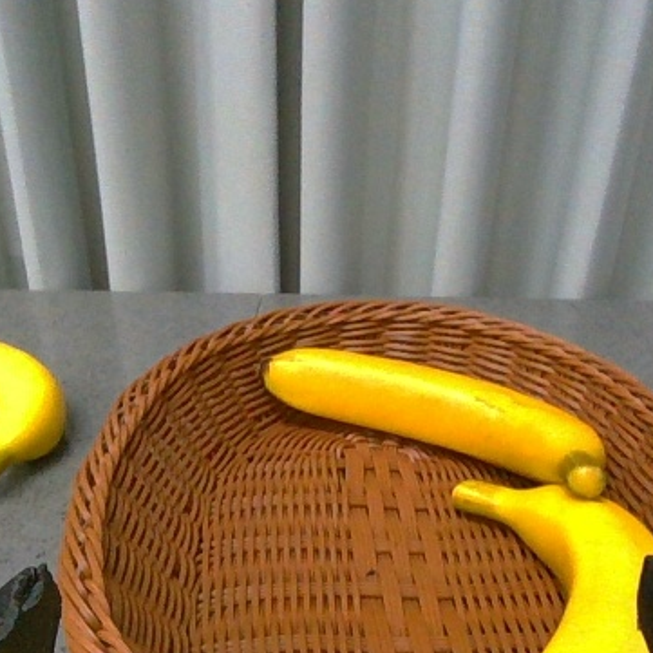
<question>Would cropping away the left half of the photo leave the smooth bright-yellow banana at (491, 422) in it?</question>
<answer>Yes.</answer>
<question>Relative to the smooth bright-yellow banana, does the gripper go away from or toward it when sliding slightly left in the camera's view?</question>
<answer>Away from.</answer>
